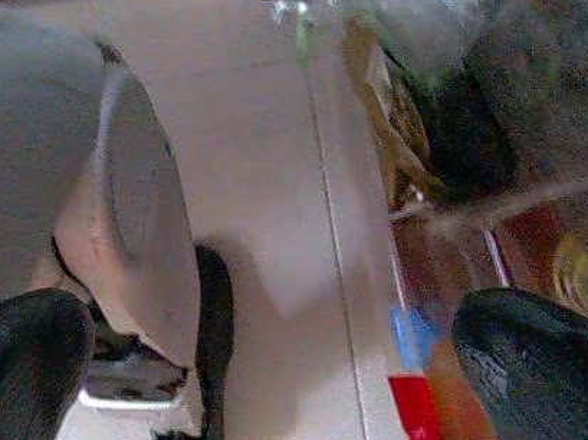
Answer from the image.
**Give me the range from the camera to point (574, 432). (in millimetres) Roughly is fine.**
roughly 74 millimetres

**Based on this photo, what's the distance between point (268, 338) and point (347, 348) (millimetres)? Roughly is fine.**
roughly 76 millimetres

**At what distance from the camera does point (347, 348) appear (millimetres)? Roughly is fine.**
roughly 557 millimetres

